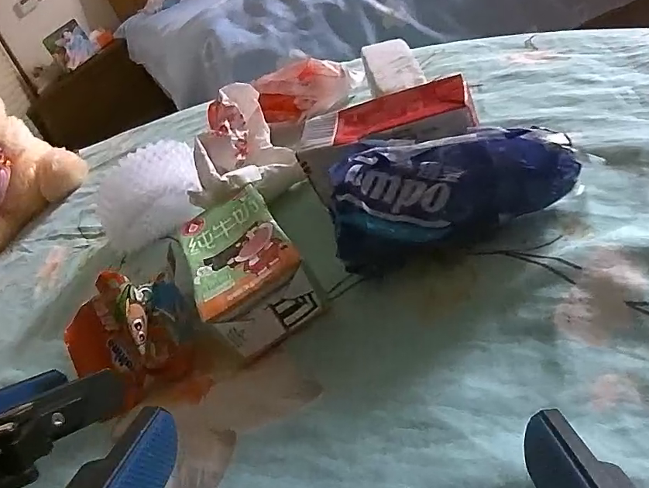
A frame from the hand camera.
How wide is the blue packet at (446,195), so I know how far to open the claw? Use millimetres. No need to be exact. Answer: About 42 millimetres.
